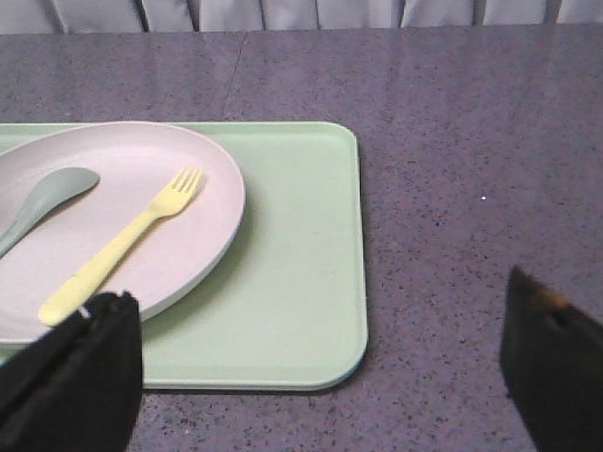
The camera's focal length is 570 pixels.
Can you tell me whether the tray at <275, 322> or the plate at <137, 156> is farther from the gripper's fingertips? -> the plate
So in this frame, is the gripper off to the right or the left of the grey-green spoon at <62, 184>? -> right
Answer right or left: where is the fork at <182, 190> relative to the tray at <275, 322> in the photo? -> left
